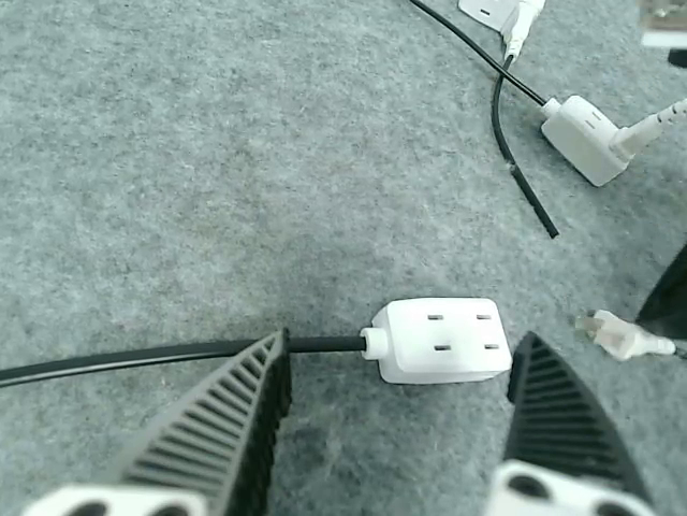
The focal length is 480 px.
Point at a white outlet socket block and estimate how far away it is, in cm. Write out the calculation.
Position in the image: (440, 342)
Edges: (437, 298), (437, 383)
Apparent span = 383 - 298 = 85 px
Physical span: about 3.2 cm
Distance from the camera = focal length * physical span / apparent span = 480 * 3.2 / 85 = 18.1 cm
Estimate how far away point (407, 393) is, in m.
0.18
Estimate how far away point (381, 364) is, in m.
0.18
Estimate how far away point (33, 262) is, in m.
0.17
